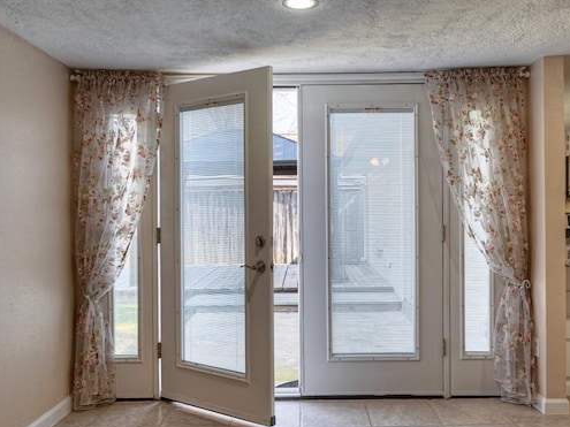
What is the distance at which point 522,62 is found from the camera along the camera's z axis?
129 inches

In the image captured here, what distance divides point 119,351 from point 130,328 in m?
0.17

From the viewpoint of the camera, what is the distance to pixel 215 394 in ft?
10.6

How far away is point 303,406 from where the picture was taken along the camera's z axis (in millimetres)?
3389

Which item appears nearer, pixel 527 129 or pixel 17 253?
pixel 17 253

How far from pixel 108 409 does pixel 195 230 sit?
4.08ft

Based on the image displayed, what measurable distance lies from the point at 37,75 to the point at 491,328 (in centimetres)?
317

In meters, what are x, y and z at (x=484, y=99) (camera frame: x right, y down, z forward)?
(1.28, -0.73, 3.37)

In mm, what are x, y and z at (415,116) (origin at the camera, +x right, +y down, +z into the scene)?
(858, -638, 3488)

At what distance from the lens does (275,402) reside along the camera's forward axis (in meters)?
3.50

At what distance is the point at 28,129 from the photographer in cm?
299

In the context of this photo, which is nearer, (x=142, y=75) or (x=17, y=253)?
(x=17, y=253)

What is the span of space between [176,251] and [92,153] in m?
0.81

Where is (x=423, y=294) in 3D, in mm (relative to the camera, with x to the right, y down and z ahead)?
(914, 533, 3485)

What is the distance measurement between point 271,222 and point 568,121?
147 inches

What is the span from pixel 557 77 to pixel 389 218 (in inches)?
52.4

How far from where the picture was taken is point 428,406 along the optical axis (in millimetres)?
3320

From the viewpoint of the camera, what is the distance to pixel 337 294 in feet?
11.6

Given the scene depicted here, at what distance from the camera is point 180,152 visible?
11.3 feet

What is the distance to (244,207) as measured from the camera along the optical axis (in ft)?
10.3
